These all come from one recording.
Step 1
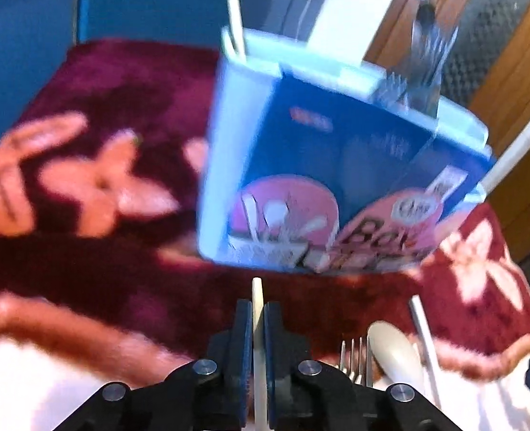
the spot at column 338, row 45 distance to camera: 128.7 centimeters
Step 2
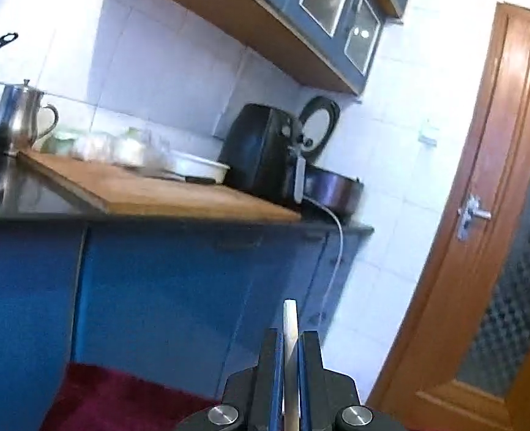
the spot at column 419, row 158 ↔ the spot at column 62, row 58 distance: 132.5 centimeters
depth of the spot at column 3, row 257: 38.6 centimeters
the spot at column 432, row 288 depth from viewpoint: 137.1 centimeters
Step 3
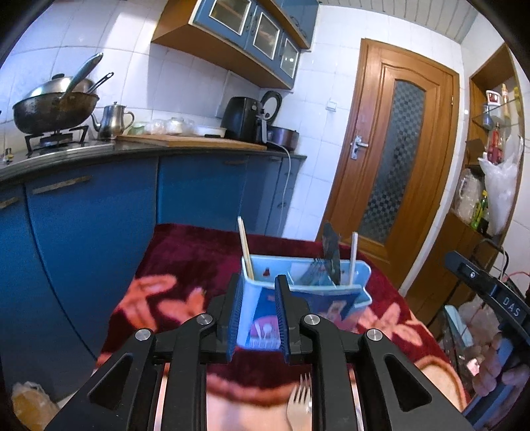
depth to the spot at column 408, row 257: 130.2 centimeters
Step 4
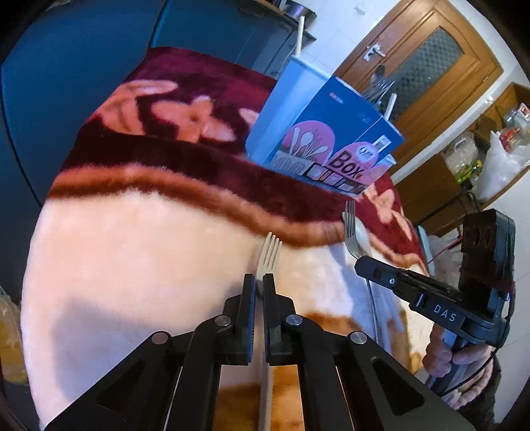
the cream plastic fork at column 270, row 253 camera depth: 15.4 centimeters
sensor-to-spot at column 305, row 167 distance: 21.3 centimeters
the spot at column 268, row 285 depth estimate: 10.6 centimeters
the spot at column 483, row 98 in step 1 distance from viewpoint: 105.4 centimeters
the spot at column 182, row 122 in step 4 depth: 19.1 centimeters
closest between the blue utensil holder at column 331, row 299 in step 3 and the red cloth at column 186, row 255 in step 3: the blue utensil holder
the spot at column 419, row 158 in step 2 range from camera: 144.8 centimeters
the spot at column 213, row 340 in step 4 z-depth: 6.6 centimeters
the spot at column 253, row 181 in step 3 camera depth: 101.3 centimeters
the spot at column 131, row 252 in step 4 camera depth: 10.9 centimeters
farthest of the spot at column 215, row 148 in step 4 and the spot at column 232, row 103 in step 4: the spot at column 232, row 103 in step 4
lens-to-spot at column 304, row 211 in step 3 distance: 166.1 centimeters
